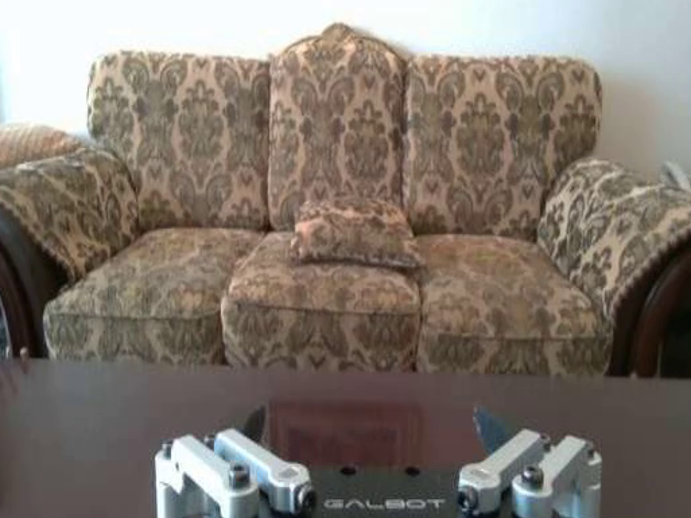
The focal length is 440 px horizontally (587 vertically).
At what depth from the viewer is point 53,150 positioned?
176.5 centimetres

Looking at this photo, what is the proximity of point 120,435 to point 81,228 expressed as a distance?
0.953 metres

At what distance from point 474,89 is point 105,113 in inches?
57.68

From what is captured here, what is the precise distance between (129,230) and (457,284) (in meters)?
1.245

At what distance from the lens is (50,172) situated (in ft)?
4.867

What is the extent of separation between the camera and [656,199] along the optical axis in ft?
4.013

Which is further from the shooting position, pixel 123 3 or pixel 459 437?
pixel 123 3

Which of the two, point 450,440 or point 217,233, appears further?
point 217,233

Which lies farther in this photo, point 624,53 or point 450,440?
point 624,53

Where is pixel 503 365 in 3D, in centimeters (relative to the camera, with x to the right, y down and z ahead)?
(43.3, 21.9, 119.0)

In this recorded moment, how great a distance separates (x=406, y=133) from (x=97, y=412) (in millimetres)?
1325

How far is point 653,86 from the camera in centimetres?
194.8

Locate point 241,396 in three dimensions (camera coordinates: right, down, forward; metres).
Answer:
(-0.189, 0.188, 0.795)

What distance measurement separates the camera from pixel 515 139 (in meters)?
1.684

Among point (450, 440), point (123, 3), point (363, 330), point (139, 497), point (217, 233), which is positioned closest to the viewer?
point (139, 497)

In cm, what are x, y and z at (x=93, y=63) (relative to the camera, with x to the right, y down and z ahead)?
(-101.0, -58.7, 176.2)

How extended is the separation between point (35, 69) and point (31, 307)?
3.938 ft

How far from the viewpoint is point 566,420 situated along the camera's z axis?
0.743m

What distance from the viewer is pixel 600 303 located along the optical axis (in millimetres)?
1222

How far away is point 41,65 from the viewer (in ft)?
6.737

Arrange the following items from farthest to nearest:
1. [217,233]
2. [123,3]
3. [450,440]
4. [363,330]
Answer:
[123,3] → [217,233] → [363,330] → [450,440]

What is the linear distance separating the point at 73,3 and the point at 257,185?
3.604 feet

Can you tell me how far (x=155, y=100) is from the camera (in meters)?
1.752
